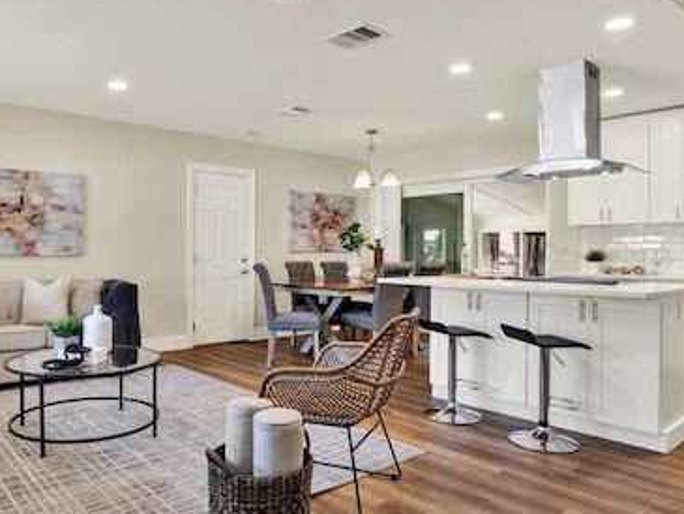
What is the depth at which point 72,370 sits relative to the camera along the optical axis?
2998mm

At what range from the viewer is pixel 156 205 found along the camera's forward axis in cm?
607

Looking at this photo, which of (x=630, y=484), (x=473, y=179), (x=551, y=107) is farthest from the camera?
(x=473, y=179)

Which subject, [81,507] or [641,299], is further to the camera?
[641,299]

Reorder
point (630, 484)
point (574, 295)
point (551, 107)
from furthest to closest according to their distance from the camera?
point (551, 107)
point (574, 295)
point (630, 484)

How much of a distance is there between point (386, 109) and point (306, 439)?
159 inches

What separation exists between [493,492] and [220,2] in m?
2.87

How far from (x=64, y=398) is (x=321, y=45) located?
3101mm

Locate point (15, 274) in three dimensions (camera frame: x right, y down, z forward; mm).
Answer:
(-3056, 167, 5014)

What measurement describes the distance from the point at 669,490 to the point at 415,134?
15.4 ft

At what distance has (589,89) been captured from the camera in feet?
13.8

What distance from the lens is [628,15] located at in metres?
3.43

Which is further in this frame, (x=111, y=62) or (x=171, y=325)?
(x=171, y=325)

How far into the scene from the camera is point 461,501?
8.60 ft

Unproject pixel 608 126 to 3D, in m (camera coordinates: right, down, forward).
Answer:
(2.56, -1.27, 5.84)

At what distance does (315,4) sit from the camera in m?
3.15

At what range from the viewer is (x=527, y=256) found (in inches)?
267

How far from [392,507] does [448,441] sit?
3.20 feet

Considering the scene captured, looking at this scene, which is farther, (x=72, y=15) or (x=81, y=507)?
(x=72, y=15)

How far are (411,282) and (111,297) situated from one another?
8.46 ft

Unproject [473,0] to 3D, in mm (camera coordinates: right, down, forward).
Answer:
(698, -1393, 3176)

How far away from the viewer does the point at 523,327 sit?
12.6 ft

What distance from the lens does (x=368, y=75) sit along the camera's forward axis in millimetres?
4480
